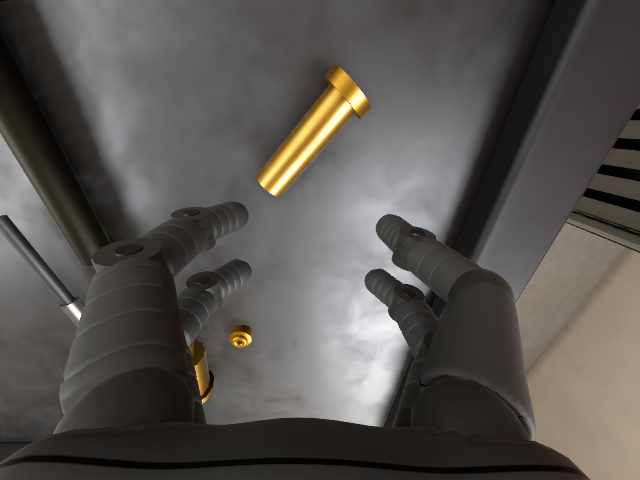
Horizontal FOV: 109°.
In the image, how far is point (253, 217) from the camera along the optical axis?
0.23m

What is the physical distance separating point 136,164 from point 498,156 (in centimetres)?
32.0

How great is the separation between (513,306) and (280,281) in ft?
0.76

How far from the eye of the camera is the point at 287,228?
0.787ft

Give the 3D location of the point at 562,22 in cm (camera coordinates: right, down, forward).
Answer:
(16.4, -14.7, 15.6)

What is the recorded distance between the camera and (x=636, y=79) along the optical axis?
6.26 inches

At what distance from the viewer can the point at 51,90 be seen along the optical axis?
178 millimetres

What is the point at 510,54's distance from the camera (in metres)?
0.18

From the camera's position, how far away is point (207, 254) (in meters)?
0.25

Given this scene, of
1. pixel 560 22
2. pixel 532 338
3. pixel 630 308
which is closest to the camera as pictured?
pixel 560 22

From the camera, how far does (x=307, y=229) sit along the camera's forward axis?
241 mm

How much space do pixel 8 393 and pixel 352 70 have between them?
2.098 ft

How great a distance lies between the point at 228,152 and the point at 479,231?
0.796 ft

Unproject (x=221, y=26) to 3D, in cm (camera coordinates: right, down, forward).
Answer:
(-7.0, -15.3, 16.5)

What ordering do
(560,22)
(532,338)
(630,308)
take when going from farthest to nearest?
(532,338) > (630,308) > (560,22)

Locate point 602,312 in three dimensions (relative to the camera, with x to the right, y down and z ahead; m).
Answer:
(1.602, 0.411, 1.308)

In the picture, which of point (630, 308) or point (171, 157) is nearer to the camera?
point (171, 157)

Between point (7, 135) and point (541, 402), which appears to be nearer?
point (7, 135)

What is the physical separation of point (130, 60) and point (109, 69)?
0.72 inches

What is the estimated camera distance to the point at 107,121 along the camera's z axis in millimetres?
189

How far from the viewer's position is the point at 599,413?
1.30m

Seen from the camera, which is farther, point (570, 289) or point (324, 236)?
point (570, 289)

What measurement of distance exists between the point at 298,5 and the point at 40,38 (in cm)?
18.5
